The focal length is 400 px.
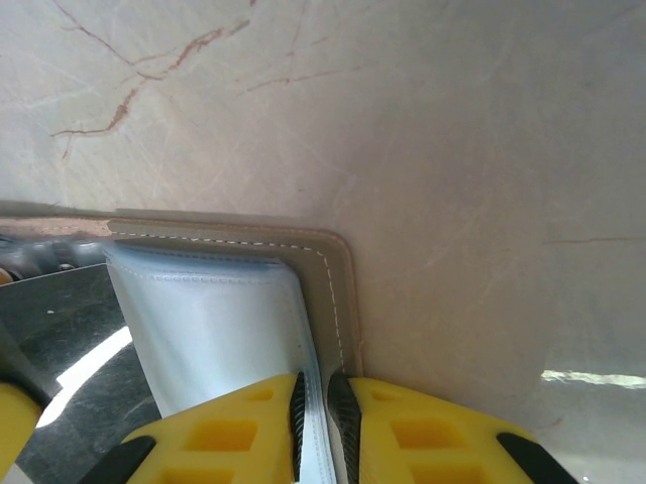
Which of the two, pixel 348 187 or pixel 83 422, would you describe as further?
pixel 83 422

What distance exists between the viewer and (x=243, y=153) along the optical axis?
7.2 cm

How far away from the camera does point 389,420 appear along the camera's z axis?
0.07 metres

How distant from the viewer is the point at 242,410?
7.2 centimetres

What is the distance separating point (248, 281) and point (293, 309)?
1.1 cm

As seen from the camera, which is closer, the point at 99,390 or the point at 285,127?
the point at 285,127

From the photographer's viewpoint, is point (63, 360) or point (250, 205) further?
point (63, 360)

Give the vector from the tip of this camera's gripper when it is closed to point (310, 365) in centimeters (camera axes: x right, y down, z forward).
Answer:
(-0.3, -0.7, -0.3)

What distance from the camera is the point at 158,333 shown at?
0.330 feet

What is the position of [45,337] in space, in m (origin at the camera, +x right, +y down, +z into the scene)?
(-0.078, 0.027, 0.112)

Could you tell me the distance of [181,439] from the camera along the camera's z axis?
0.06 m

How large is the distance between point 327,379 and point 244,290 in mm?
29

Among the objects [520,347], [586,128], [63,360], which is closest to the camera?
[586,128]

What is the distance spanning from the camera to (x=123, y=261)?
3.67 inches

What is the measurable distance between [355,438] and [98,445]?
111 mm

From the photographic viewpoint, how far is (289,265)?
0.265ft

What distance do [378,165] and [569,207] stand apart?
2.8cm

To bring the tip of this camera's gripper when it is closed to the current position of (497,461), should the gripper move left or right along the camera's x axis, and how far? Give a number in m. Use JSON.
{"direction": "right", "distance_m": 0.024}

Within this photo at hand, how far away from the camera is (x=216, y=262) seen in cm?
8.5

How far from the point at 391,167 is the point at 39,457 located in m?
0.17

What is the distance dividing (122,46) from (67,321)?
0.248 feet

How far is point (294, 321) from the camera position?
3.33 inches

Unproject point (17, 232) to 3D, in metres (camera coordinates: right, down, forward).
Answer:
(-0.082, -0.003, 0.107)

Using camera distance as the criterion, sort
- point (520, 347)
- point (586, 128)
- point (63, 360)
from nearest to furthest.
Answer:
1. point (586, 128)
2. point (520, 347)
3. point (63, 360)

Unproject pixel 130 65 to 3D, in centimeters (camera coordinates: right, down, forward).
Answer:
(-3.4, -3.2, 7.1)

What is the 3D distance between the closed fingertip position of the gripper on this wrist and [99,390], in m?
0.07

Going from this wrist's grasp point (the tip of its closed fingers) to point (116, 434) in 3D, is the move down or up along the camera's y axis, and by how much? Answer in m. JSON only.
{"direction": "down", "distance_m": 0.030}
